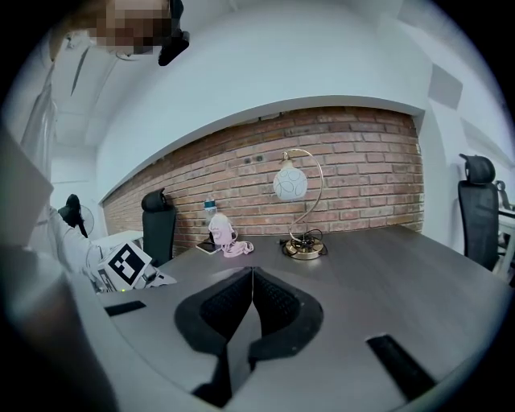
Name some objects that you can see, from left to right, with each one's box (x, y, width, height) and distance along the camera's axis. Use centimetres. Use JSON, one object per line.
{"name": "black office chair", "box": [142, 189, 34, 78], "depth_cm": 79.1}
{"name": "smartphone", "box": [196, 239, 25, 16], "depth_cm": 59.4}
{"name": "clear plastic bottle", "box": [204, 196, 13, 30], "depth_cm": 69.3}
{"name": "pink fabric pouch", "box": [208, 213, 46, 45], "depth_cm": 57.9}

